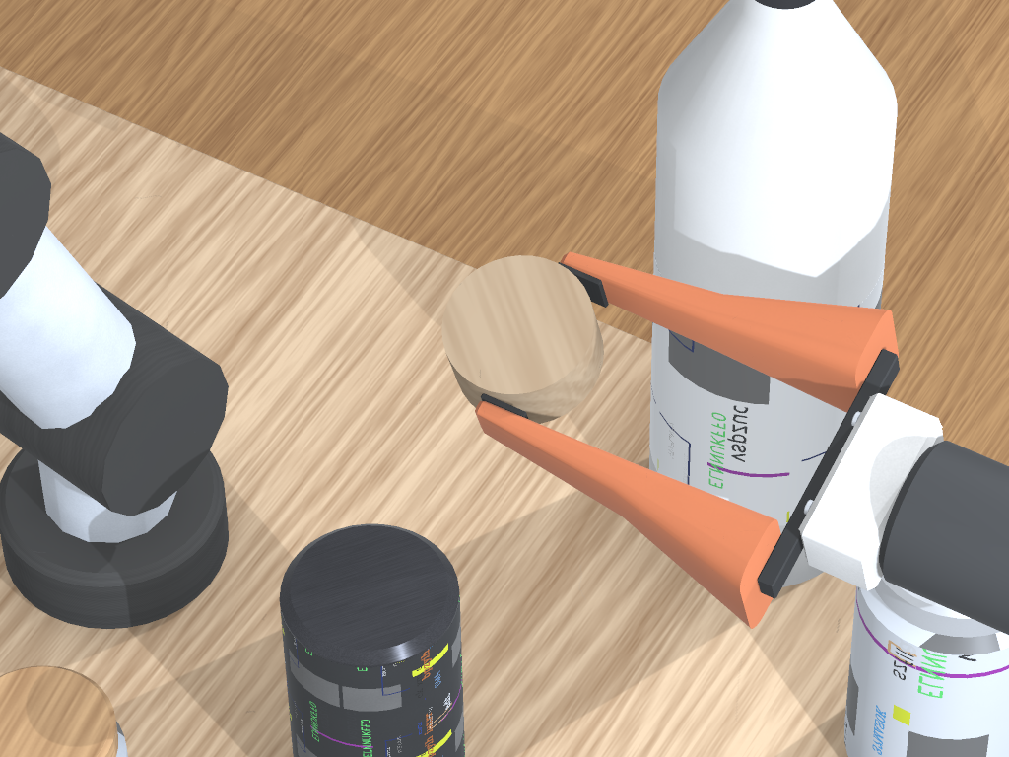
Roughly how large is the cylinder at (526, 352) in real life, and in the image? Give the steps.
Actual size ≈ 5.6 cm
Edges: (496, 261), (549, 419)
Size in pixels = √((549 − 496)² + (419 − 261)²) = 167 px
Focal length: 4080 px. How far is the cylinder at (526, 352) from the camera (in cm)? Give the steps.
Depth = focal length × actual size ÷ size in pixels = 4080 × 5.6 ÷ 167 = 136.8 cm
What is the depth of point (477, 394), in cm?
134.8
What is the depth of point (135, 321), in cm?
157.5
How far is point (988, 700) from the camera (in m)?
1.511
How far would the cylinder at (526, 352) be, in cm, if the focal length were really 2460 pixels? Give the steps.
Depth = focal length × actual size ÷ size in pixels = 2460 × 5.6 ÷ 167 = 82.5 cm
